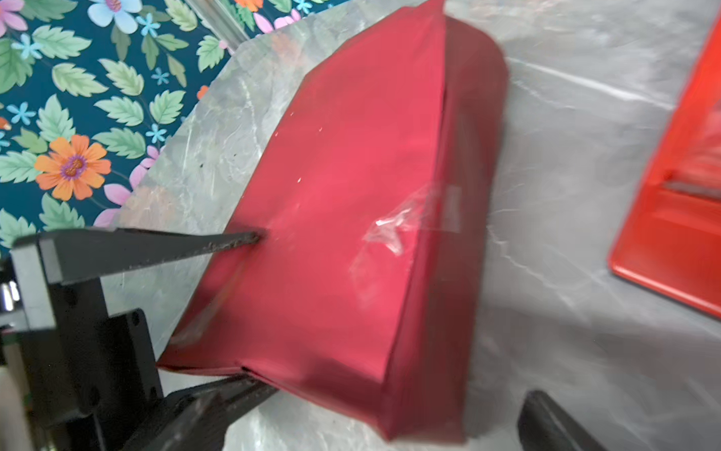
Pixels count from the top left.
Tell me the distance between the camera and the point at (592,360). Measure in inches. around 5.6 inches
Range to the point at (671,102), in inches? around 6.8 inches
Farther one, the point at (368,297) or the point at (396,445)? the point at (396,445)
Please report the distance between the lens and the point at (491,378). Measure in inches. around 6.3 inches
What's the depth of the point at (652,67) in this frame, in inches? around 7.4 inches
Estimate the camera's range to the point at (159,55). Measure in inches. around 25.7 inches
